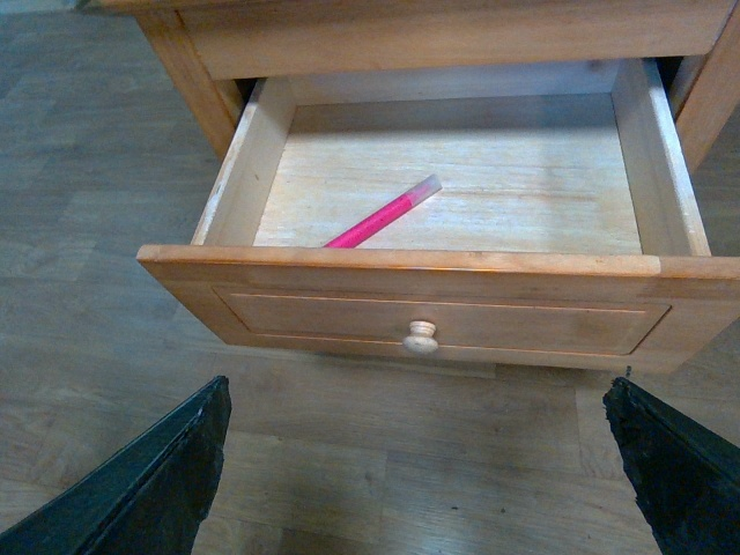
| closer one (the pulled-out drawer located at [382, 303], pixel [221, 83]) | pulled-out drawer located at [382, 303] |
| the pink marker located at [382, 215] z-depth (m) | 0.40 |
| depth at pixel [7, 289] (m) | 0.83 |
| more distant of pixel [94, 217] / the round pale knob located at [422, 338] | pixel [94, 217] |
| depth reading for pixel [81, 137] (m) | 1.01 |
| pixel [32, 119] farther than pixel [531, 234] by (m) | 0.69 |
